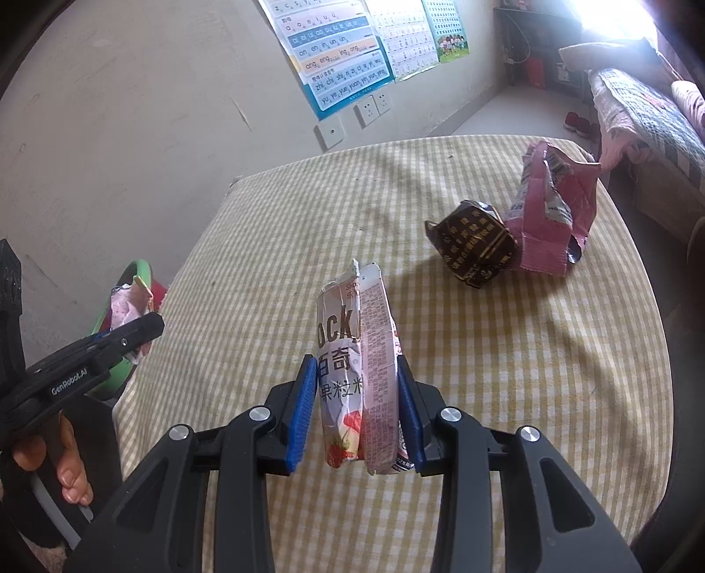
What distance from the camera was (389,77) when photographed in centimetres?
71.5

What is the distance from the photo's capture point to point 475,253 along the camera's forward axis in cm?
15.1

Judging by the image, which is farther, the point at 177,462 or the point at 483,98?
the point at 483,98

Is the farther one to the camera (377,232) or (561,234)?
(377,232)

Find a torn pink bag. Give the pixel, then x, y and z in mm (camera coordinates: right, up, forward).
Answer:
(551, 212), at (124, 53, 128)

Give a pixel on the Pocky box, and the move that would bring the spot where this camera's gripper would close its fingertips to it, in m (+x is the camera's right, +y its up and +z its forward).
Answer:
(357, 366), offset (0.001, 0.009, -0.023)

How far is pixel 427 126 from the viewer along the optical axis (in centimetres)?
97.4

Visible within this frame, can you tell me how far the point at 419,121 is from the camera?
36.48 inches

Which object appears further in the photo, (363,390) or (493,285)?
(493,285)

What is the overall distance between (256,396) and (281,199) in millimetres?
245

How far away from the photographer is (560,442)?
99mm

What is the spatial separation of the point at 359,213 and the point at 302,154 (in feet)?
1.810

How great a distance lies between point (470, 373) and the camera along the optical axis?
142 mm

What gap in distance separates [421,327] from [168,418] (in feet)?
0.791

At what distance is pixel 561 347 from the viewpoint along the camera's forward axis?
4.99 inches

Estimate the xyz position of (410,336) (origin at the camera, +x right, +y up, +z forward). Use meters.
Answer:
(0.037, -0.025, 0.170)

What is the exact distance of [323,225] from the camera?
0.259 metres

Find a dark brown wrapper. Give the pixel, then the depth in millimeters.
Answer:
(474, 240), 149 millimeters

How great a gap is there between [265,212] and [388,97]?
78.4 cm

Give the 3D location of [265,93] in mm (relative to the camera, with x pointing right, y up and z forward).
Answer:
(-214, 502, 504)
